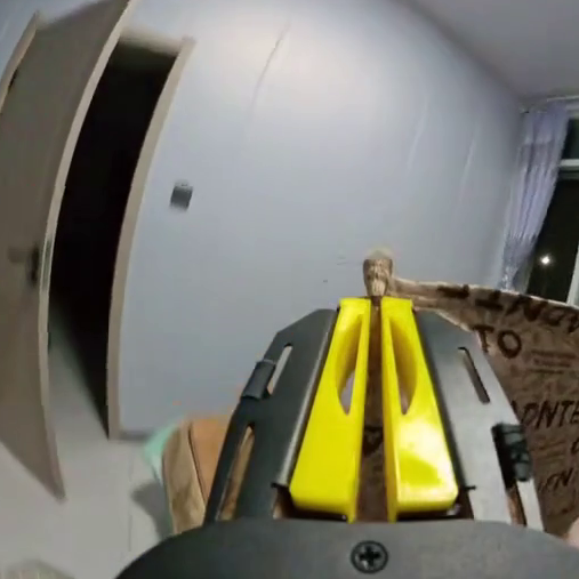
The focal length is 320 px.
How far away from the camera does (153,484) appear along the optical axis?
1.691 m

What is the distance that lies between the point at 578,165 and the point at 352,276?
8.132 feet

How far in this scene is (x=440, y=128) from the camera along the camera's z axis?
7.369 ft

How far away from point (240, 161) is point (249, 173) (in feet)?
0.295

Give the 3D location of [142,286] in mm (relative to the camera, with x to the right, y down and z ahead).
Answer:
(-909, -27, 1919)

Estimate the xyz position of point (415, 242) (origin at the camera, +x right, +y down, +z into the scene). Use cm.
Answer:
(96.7, -37.8, 237.1)

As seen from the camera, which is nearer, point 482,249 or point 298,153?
point 298,153

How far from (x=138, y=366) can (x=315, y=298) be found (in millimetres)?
1270

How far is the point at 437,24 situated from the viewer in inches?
79.86

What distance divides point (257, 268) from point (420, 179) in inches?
55.87

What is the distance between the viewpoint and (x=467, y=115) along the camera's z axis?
7.544ft

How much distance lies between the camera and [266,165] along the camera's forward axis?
6.410 feet

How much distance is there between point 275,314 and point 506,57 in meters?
3.059

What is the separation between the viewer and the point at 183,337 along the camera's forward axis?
2.071m

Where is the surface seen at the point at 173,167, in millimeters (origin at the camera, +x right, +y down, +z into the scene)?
(-706, -704, 1804)

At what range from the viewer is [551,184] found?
7.441 ft

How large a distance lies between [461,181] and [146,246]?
8.088ft

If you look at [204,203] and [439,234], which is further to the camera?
[439,234]

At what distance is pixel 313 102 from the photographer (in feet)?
6.340

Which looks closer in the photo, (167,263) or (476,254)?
(167,263)

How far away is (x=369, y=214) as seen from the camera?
2.211 m
